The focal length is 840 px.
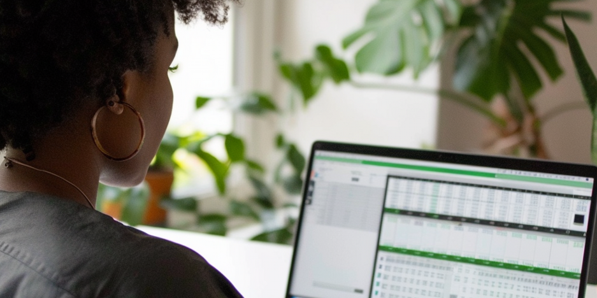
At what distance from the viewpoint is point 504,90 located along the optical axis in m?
2.16

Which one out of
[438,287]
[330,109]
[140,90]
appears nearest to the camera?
[140,90]

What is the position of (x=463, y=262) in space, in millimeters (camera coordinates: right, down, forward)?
(221, 152, 1143)

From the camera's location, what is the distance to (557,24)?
275cm

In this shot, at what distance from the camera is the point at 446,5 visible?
2225 millimetres

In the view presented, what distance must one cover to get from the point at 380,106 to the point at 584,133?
2.52 feet

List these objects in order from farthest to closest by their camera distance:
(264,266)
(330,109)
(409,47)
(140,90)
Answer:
1. (330,109)
2. (409,47)
3. (264,266)
4. (140,90)

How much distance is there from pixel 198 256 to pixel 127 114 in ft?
0.59

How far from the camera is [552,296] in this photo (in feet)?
3.59

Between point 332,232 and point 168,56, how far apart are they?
17.8 inches

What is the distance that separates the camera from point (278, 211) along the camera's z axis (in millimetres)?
2216

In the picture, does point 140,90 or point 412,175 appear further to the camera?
point 412,175

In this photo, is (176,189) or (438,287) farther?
(176,189)

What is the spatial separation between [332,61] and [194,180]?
61 cm

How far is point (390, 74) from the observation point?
2204 millimetres

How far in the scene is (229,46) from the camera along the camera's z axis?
2594mm

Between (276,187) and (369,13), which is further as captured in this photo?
(276,187)

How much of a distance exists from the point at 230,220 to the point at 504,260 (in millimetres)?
1603

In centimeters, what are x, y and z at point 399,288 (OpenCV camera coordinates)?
(14, 19, 116)

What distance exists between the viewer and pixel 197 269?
0.73 m

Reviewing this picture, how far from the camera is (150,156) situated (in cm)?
91

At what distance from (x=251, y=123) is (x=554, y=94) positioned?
1.05 meters

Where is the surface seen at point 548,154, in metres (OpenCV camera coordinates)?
(0.80, 0.02, 2.74)
